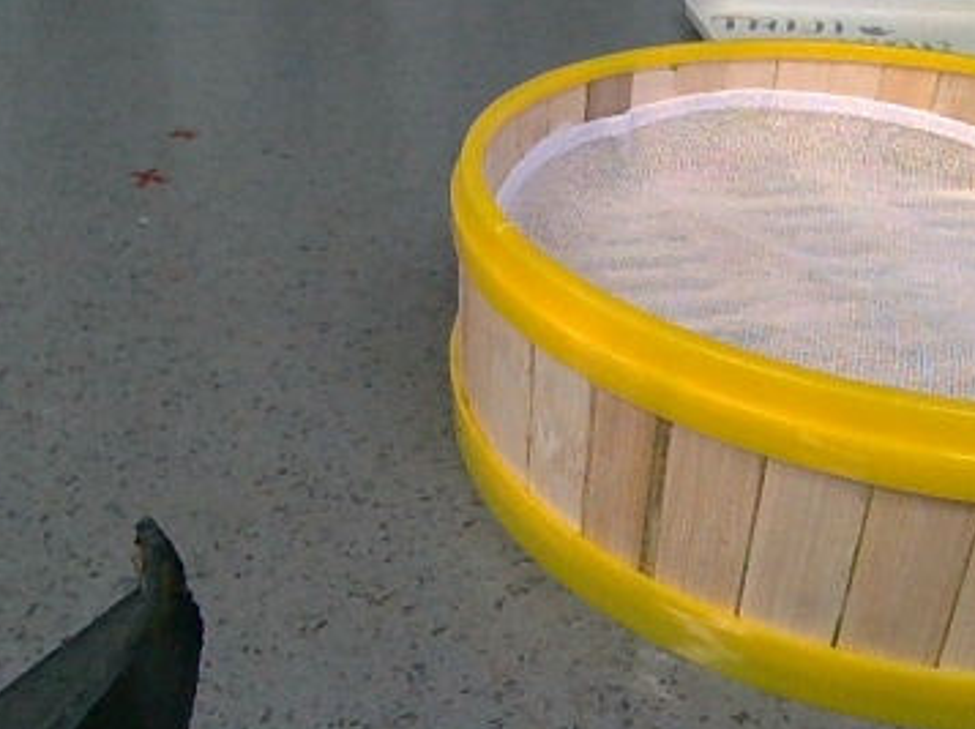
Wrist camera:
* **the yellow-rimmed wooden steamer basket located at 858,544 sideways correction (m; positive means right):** +0.043
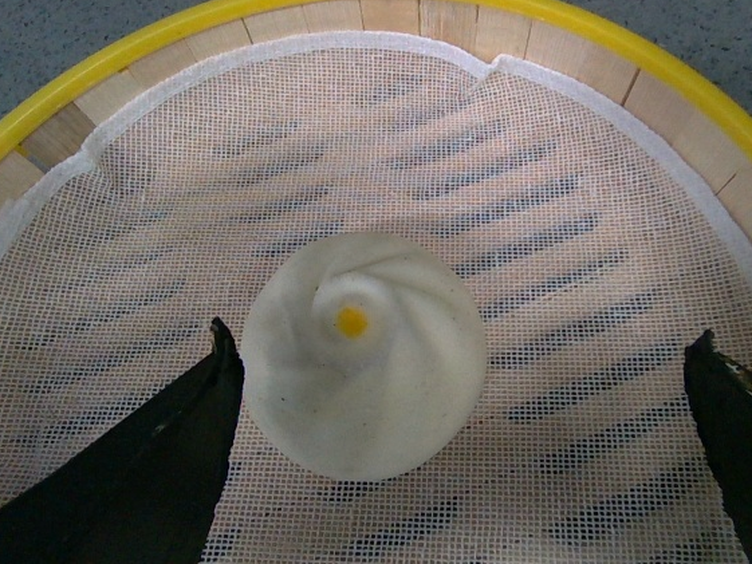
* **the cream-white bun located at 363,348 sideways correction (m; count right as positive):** -0.018
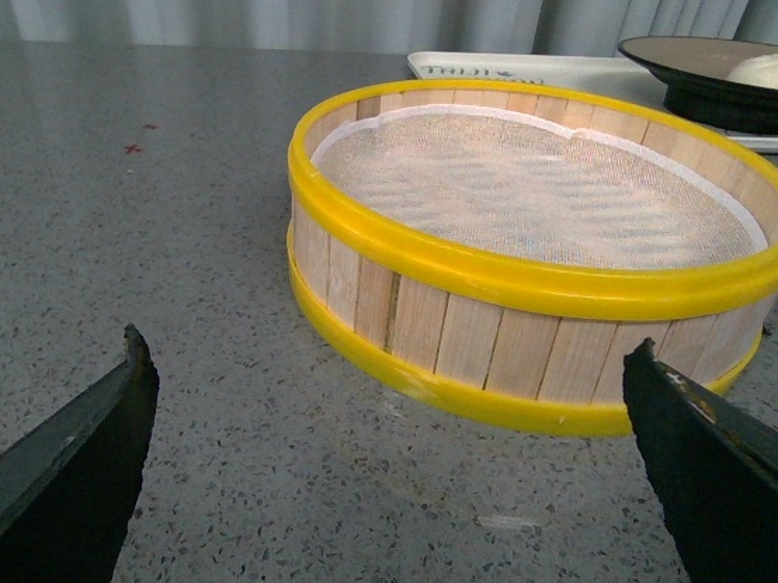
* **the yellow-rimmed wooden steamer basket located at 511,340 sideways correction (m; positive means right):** +0.048
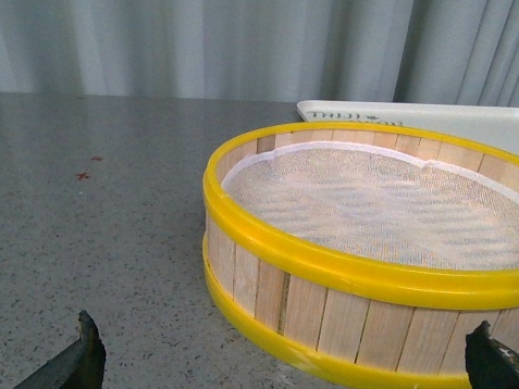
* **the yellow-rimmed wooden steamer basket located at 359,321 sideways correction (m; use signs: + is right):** +0.040
